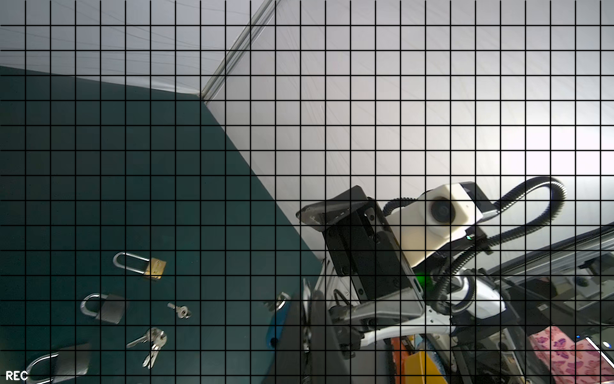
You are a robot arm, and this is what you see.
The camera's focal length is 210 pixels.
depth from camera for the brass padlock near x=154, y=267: 0.366 m.
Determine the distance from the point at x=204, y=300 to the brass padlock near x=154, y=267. 0.106 m.
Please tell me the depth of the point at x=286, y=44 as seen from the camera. 0.690 m.
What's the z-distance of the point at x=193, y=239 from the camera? 0.460 m.
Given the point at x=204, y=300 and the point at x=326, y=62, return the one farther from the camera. The point at x=326, y=62.
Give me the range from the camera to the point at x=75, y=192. 0.350 m.
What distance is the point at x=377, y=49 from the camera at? 0.610 m.
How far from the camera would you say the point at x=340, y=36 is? 0.633 m.
